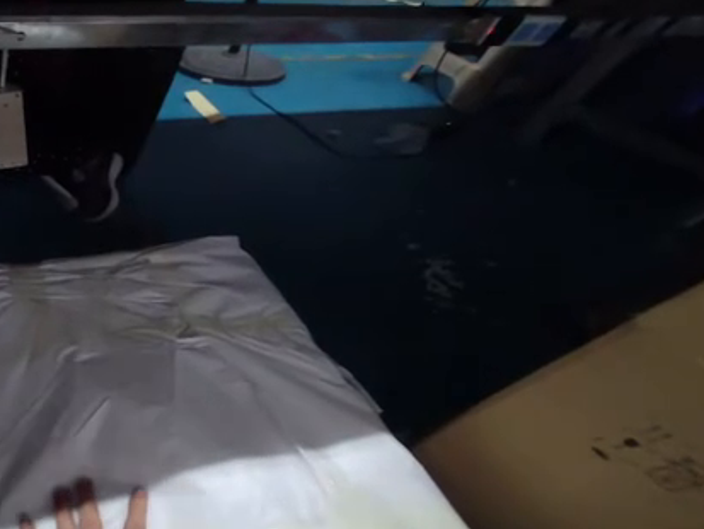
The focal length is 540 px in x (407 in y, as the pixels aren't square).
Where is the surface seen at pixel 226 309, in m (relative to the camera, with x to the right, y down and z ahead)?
(-0.145, 0.076, 0.681)

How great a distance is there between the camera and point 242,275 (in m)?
0.755

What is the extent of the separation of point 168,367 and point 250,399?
94 millimetres

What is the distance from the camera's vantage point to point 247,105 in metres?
1.609

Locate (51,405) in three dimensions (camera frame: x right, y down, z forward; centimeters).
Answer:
(-27.3, 18.7, 46.6)

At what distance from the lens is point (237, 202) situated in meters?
1.469

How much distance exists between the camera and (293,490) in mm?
512

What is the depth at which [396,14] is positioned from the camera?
2.836 ft

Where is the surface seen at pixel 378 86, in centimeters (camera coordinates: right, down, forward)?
(7.5, -78.4, 202.0)

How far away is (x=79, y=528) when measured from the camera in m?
0.404

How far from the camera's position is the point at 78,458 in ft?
1.459

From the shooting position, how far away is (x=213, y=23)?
0.658 meters

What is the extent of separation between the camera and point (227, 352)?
62.9 centimetres

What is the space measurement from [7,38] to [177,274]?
0.431 m

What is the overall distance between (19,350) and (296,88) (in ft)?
5.169
